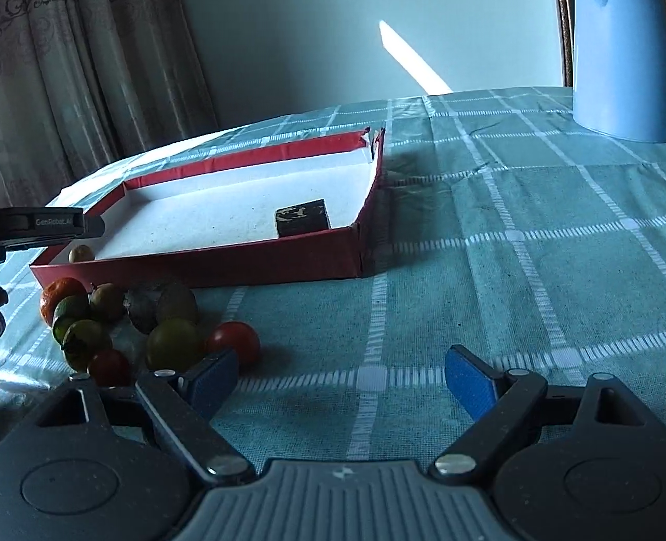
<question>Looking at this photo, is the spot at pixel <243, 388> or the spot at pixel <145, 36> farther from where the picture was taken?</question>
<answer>the spot at pixel <145, 36></answer>
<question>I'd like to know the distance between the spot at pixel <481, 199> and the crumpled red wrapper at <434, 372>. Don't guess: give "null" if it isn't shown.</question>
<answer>null</answer>
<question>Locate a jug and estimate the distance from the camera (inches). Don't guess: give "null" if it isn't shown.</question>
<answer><622, 48>, 11.5 inches</answer>
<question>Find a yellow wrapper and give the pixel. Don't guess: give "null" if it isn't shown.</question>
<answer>null</answer>
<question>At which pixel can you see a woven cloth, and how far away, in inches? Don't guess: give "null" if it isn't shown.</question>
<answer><554, 234>, 9.0 inches</answer>
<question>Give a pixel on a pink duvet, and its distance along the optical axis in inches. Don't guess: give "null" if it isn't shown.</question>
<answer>null</answer>
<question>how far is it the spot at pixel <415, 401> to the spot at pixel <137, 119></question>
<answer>47.8 inches</answer>
